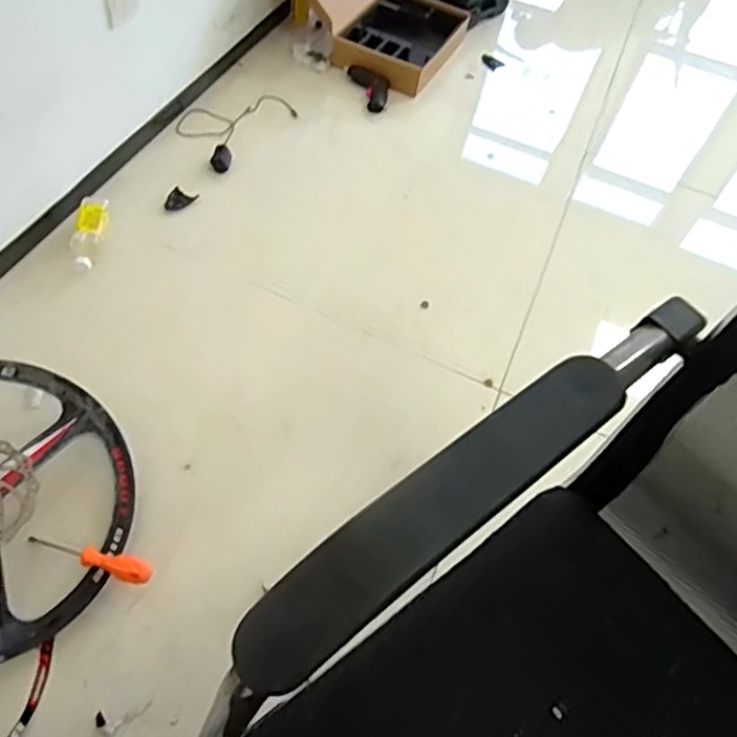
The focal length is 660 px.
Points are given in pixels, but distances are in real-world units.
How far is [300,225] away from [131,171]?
14.89 inches

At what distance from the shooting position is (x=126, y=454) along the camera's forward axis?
1.003 metres

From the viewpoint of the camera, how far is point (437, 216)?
1446 millimetres

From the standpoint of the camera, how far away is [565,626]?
54.8cm

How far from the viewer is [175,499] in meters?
1.009

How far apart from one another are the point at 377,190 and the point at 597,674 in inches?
44.96

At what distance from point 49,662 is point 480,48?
5.930 ft

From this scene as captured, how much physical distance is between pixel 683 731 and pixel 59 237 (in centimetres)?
122.5

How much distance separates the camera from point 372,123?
160.1cm

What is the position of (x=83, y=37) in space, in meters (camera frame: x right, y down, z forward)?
(-0.528, -0.613, 1.150)

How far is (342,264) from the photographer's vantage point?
135.0 cm

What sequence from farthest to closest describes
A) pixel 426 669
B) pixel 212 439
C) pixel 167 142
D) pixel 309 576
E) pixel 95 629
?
pixel 167 142, pixel 212 439, pixel 95 629, pixel 426 669, pixel 309 576

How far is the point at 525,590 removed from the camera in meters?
0.563

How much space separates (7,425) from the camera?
3.485 ft

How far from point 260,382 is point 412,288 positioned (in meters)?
0.378

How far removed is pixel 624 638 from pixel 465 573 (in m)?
0.127

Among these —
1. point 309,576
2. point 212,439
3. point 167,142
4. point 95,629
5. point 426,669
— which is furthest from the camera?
point 167,142

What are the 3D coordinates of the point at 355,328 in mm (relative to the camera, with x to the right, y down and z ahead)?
(-25, -78, 1252)

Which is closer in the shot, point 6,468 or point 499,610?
point 499,610

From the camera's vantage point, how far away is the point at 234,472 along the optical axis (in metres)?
1.046

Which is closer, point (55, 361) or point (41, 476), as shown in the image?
point (41, 476)

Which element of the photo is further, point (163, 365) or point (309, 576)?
point (163, 365)

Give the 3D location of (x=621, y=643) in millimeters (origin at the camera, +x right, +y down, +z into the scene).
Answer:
(195, 211, 544)
